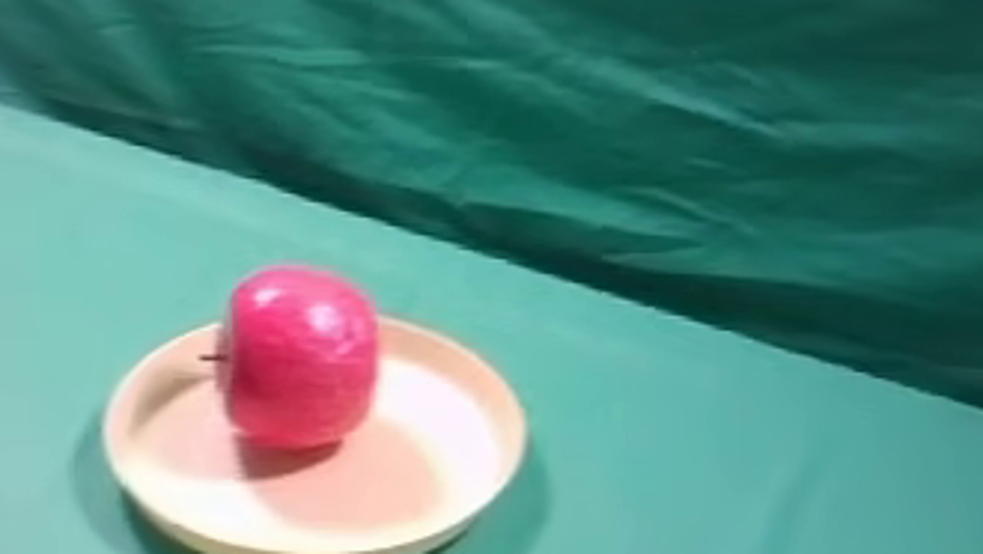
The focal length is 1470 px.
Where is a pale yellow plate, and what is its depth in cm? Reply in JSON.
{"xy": [388, 495], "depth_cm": 64.4}
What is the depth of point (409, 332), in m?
0.723
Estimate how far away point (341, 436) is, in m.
0.666
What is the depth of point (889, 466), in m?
0.689
